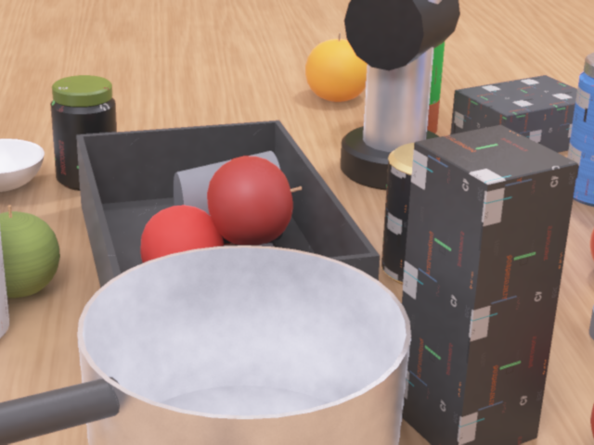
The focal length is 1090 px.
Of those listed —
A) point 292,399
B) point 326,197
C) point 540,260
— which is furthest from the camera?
point 326,197

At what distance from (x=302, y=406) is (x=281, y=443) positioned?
19.1 cm

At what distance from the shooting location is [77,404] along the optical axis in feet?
1.899

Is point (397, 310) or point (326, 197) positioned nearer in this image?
point (397, 310)

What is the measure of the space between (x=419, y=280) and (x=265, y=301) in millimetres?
114

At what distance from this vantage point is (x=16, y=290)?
88.0cm

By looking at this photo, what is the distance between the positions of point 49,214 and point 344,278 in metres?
0.423

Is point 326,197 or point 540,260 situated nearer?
point 540,260

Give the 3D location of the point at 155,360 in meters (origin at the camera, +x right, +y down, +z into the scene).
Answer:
(-0.098, 0.095, 0.755)

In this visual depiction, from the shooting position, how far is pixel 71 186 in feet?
3.596

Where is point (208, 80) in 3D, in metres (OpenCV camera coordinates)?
(-0.116, -0.187, 1.431)

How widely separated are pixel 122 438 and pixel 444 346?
0.717 feet

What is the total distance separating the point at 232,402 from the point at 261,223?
0.489 feet

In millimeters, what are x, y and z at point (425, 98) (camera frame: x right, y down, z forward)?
(131, -126, 1115)

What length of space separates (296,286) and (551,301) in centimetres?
17.2

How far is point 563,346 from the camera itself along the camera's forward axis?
2.826 ft

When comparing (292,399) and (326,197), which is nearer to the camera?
(292,399)

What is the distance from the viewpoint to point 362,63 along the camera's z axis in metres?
1.331

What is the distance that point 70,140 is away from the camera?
42.28 inches

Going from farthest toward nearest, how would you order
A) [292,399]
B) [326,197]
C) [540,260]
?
1. [326,197]
2. [292,399]
3. [540,260]

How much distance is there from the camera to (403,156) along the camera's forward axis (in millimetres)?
918

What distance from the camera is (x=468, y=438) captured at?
71.4 centimetres

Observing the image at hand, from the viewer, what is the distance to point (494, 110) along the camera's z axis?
1187mm
